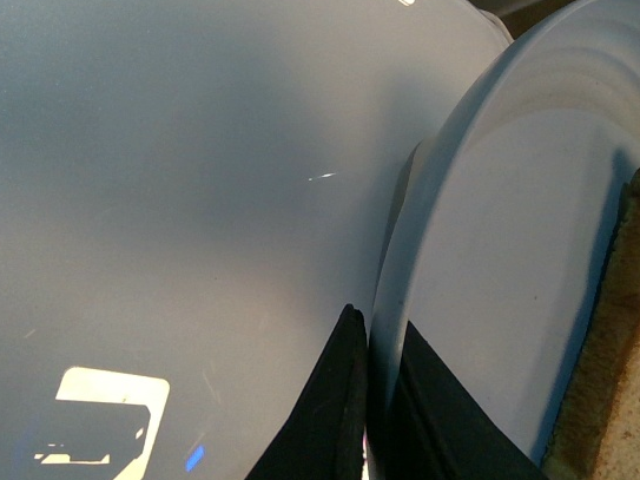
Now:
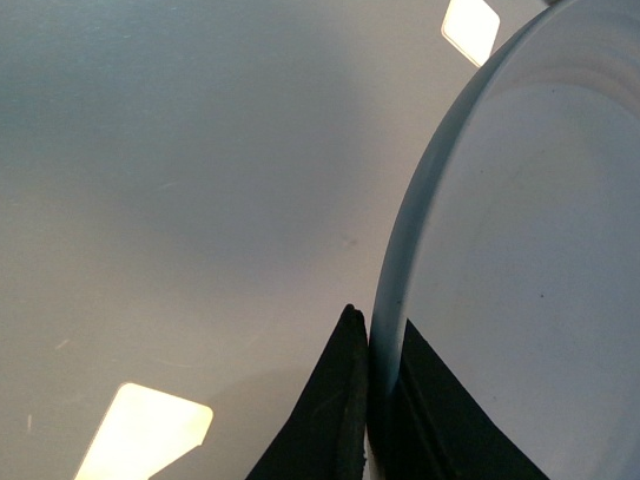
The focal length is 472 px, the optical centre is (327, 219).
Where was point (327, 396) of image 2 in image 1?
on the gripper
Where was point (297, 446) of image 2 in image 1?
on the gripper
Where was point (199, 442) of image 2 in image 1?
out of view
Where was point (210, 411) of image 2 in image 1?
out of view
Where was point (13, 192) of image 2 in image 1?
out of view
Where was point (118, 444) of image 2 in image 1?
out of view
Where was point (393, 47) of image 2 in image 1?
out of view
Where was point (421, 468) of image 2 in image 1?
on the gripper
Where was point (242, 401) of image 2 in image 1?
out of view
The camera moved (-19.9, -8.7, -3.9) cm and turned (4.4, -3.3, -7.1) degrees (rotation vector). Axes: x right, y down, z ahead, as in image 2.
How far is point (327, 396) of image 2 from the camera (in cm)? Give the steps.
Same point in image 1: it moves with the camera, so can't triangulate
Depth ~ 7.2 cm
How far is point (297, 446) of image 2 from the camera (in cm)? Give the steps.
Same point in image 1: it moves with the camera, so can't triangulate
Depth ~ 6.3 cm
